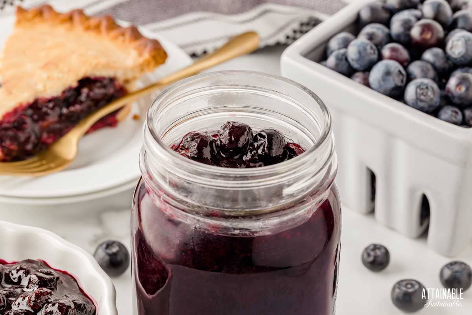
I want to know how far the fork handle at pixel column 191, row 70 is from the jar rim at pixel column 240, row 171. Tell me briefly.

287 millimetres or so.

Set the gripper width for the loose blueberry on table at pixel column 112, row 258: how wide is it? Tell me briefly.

Somewhere near 16 millimetres.

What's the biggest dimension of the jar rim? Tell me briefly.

67 millimetres or so.

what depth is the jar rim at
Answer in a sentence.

I'd say 358 millimetres.

